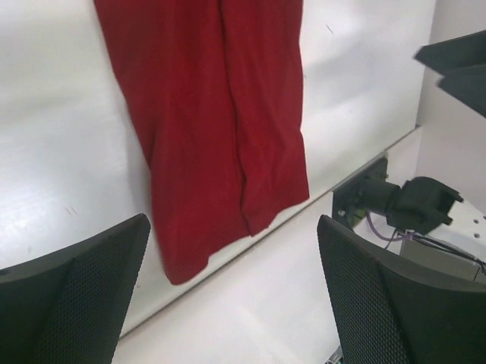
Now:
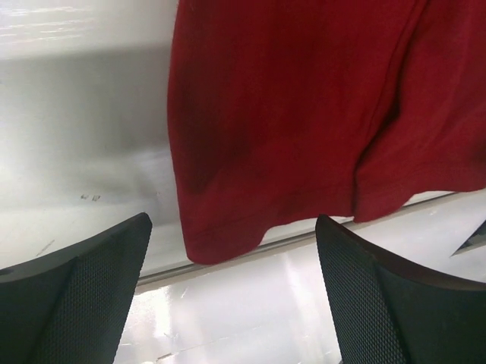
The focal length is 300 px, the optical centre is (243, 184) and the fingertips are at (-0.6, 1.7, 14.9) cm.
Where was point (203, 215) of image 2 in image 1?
[172, 251]
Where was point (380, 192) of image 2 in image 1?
[257, 216]
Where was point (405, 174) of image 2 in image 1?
[265, 203]
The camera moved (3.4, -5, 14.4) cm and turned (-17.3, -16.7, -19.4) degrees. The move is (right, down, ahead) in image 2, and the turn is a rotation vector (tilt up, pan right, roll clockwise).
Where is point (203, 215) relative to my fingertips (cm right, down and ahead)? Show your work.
In image 1: (172, 251)
Lens distortion: small
With the camera's turn undone = (172, 251) rotated by (17.3, 16.7, 19.4) degrees = (258, 148)
Parallax in y = 148 − 215 = -67 px
Pixels from centre = 148 − 184 = -36 px
Depth = (focal length × move down − pixels from centre × move ahead) / parallax = (300 × (-5) − (-36) × 14.4) / (-67) = (-1500 − (-518.4)) / (-67) = -981.6 / (-67) = 14.7 cm
Right of the camera = (x − centre x) × depth / focal length = (203 − 243) × 14.7 / 300 = -2.0 cm
Down from the camera = (y − centre y) × depth / focal length = (215 − 184) × 14.7 / 300 = 1.5 cm
From the fingertips = (right, down, depth) − fingertips = (-2.0, 1.5, 14.7) − (-0.6, 1.7, 14.9) = (-1.4, -0.2, -0.2) cm
Between the fingers? yes
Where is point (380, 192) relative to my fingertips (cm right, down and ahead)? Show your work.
In image 1: (257, 216)
Lens distortion: small
With the camera's turn undone = (257, 216) rotated by (17.3, 16.7, 19.4) degrees = (352, 144)
Parallax in y = 144 − 192 = -48 px
Pixels from centre = 144 − 184 = -40 px
Depth = (focal length × move down − pixels from centre × move ahead) / parallax = (300 × (-5) − (-40) × 14.4) / (-48) = (-1500 − (-576)) / (-48) = -924 / (-48) = 19.2 cm
Right of the camera = (x − centre x) × depth / focal length = (380 − 243) × 19.2 / 300 = 8.8 cm
Down from the camera = (y − centre y) × depth / focal length = (192 − 184) × 19.2 / 300 = 0.5 cm
From the fingertips = (right, down, depth) − fingertips = (8.8, 0.5, 19.2) − (-0.6, 1.7, 14.9) = (9.4, -1.2, 4.3) cm
Between the fingers? no
